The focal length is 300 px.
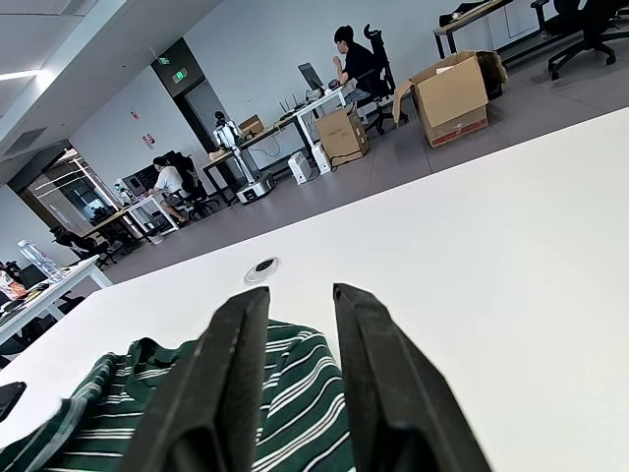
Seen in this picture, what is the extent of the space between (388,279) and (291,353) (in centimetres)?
12.0

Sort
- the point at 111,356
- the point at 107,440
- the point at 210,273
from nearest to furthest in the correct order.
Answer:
the point at 107,440 < the point at 111,356 < the point at 210,273

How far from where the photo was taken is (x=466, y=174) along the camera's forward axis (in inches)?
15.29

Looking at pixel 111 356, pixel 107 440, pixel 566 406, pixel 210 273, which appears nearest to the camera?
pixel 566 406

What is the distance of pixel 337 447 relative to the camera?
0.17 m

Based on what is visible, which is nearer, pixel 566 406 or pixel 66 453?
pixel 566 406

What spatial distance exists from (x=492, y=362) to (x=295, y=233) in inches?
13.85

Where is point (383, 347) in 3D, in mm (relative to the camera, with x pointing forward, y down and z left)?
(65, 19, -16)

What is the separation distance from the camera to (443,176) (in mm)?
414

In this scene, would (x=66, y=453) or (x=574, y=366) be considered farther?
(x=66, y=453)

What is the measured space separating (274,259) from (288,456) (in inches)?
11.78

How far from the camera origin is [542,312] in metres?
0.20

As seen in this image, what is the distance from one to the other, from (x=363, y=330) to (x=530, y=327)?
0.18 metres

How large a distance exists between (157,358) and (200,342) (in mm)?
320

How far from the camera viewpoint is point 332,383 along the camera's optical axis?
0.20 metres

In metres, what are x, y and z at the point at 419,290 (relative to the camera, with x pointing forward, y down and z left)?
(0.264, 0.028, -0.095)

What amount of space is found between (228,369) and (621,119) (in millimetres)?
473

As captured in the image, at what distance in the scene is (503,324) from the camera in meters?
0.20

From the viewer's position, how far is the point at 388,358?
0.205 ft

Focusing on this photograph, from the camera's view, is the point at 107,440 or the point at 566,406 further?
the point at 107,440

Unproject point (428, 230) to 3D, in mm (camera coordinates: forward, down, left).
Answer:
(329, -31, -130)

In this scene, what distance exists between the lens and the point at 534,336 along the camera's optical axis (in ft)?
0.62

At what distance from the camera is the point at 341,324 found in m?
0.09
